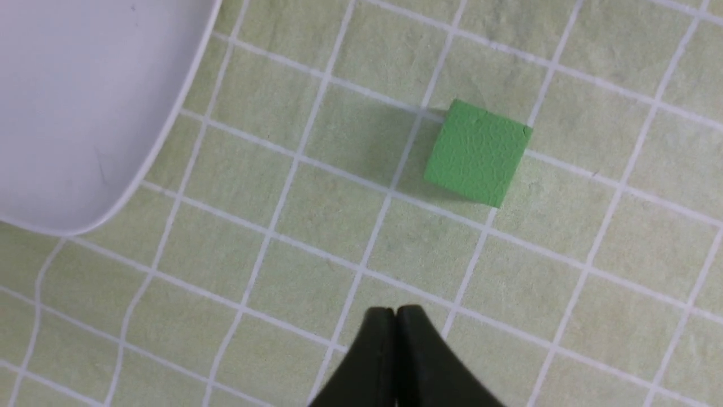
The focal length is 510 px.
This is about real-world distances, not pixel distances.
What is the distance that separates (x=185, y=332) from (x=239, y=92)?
0.391 ft

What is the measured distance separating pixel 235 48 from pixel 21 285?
162 millimetres

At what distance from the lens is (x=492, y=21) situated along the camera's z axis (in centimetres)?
22.5

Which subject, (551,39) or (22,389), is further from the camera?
(22,389)

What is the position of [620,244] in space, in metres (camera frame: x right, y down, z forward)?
(0.113, 0.015, 0.224)

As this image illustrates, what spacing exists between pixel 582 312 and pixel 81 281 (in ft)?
0.78

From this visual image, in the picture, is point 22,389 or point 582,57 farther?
point 22,389

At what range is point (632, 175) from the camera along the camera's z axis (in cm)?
22.2

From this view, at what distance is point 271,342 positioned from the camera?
0.25m

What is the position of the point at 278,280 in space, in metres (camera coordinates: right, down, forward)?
(-0.039, 0.033, 0.245)

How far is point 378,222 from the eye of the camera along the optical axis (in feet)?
0.78

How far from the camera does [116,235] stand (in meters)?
0.25

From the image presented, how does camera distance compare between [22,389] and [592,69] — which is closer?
[592,69]

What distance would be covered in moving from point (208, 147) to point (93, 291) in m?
0.09

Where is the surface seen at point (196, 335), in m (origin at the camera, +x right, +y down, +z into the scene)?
(-0.080, 0.061, 0.251)

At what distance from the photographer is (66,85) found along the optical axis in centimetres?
25.0

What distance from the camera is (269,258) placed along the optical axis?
24.4 centimetres

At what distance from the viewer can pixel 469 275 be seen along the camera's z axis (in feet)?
0.77

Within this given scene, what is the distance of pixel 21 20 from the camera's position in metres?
0.25

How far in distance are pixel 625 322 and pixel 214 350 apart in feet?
0.62

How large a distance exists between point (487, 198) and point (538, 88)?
0.205 ft
